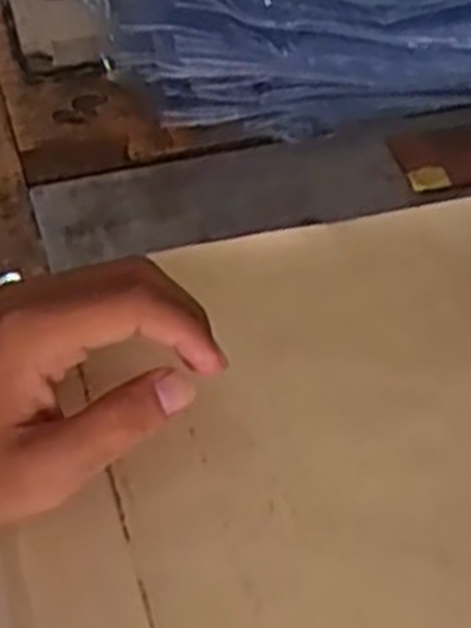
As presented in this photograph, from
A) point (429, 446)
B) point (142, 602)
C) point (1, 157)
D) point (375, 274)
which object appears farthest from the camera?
point (1, 157)

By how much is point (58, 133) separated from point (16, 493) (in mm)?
241

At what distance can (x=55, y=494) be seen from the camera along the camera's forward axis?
1.137ft

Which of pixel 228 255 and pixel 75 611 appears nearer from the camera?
pixel 75 611

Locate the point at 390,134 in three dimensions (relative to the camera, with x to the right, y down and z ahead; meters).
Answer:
(0.086, -0.099, 0.542)

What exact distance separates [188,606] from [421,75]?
0.312 m

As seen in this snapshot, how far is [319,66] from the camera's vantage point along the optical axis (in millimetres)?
511

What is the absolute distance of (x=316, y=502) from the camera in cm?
37.9

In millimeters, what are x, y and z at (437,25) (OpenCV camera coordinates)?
(108, -154, 516)

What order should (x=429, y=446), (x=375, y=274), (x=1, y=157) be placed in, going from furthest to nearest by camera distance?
(x=1, y=157)
(x=375, y=274)
(x=429, y=446)

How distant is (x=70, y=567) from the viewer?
0.368 meters

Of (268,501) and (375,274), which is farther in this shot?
(375,274)

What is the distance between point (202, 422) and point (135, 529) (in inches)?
1.90

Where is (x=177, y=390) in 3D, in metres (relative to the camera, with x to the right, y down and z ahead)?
(-0.020, 0.026, 0.359)

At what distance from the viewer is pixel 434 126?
0.545 meters

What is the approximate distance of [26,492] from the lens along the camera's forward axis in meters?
0.344

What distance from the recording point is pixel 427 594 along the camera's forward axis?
0.356 m

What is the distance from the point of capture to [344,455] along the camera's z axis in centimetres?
39.5

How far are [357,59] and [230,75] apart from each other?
0.069 m

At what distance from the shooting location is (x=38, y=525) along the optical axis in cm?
37.8

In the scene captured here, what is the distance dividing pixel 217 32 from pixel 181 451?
21.9cm

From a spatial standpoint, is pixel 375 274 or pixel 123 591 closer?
pixel 123 591
